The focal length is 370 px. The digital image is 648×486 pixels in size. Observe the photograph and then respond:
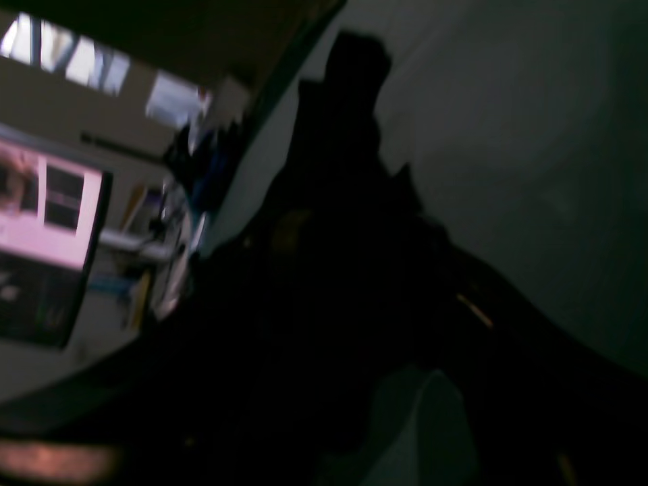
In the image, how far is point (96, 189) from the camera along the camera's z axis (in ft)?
2.369

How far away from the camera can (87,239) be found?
0.769 m

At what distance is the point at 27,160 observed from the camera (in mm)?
686

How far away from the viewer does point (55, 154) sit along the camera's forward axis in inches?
27.03
